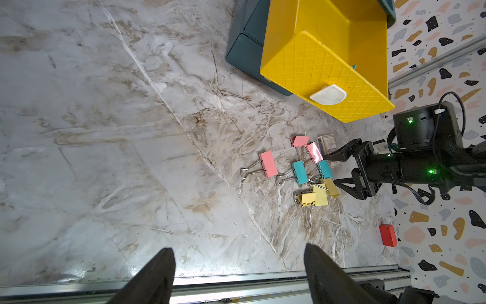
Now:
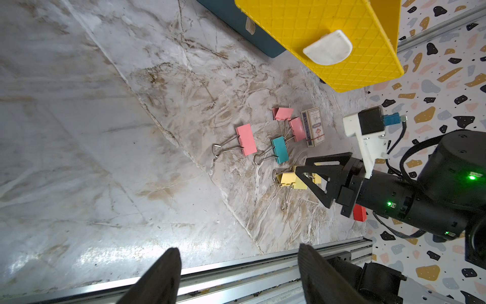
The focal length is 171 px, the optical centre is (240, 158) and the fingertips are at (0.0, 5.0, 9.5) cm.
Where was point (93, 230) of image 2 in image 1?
[154, 234]
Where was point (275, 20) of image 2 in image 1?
[288, 80]
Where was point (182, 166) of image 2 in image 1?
[217, 186]
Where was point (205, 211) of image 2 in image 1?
[235, 225]
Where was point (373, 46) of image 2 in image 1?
[363, 91]
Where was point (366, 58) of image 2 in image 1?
[361, 98]
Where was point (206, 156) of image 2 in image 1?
[236, 178]
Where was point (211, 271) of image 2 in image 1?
[241, 283]
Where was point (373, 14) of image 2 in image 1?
[357, 73]
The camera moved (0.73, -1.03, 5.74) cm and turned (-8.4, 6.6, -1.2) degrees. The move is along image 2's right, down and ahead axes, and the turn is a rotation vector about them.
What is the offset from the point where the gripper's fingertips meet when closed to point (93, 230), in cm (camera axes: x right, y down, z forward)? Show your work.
Match in image 1: (154, 234)
Lens distortion: small
Without the rotation = (154, 234) rotated by (8.4, -6.6, 1.2) degrees = (132, 208)
Parallax in x = 132 - 93 = 39 px
Pixels from centre = 132 - 240 = -108 px
Depth = (focal length × move right - pixels from centre × move ahead) / parallax = (171 × 0.73 - (-108) × 5.74) / 39 = (124.83 - (-619.92)) / 39 = 744.75 / 39 = 19.1 cm
Right of the camera ≈ -16.5 cm
Down from the camera ≈ 7.5 cm
From the fingertips = (right, down, depth) - fingertips = (-16.5, 7.5, 19.1) - (0.0, 5.0, 9.5) = (-16.5, 2.5, 9.6) cm
Would closing now pinch that exact spot? no
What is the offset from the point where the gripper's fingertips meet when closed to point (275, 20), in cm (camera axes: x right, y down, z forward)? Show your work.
Match in image 1: (288, 80)
Lens distortion: small
Without the rotation = (288, 80) rotated by (8.4, -6.6, 1.2) degrees = (272, 51)
Parallax in y = 51 - 20 = 31 px
Pixels from centre = 51 - 158 = -107 px
Depth = (focal length × move down - pixels from centre × move ahead) / parallax = (171 × (-1.03) - (-107) × 5.74) / 31 = (-176.13 - (-614.18)) / 31 = 438.05 / 31 = 14.1 cm
Right of the camera ≈ 2.9 cm
Down from the camera ≈ -10.7 cm
From the fingertips = (right, down, depth) - fingertips = (2.9, -10.7, 14.1) - (0.0, 5.0, 9.5) = (2.9, -15.7, 4.6) cm
Would closing now pinch that exact spot? no
